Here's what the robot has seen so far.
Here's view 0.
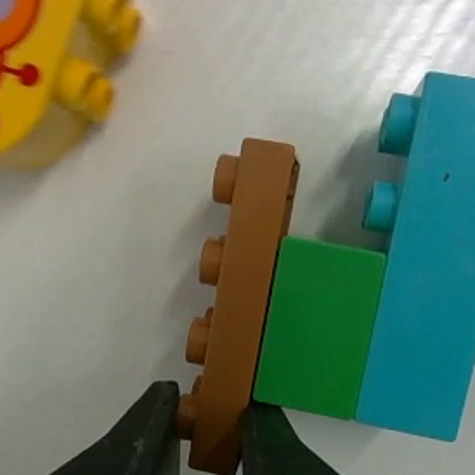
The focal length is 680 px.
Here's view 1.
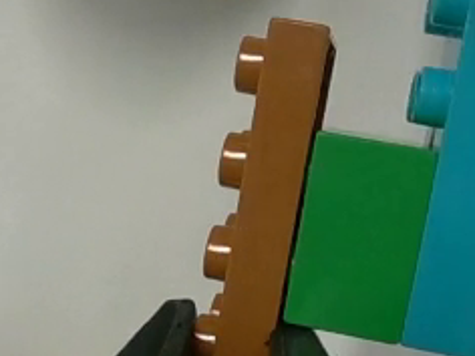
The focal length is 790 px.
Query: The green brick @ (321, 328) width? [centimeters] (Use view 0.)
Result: 1.8 cm.
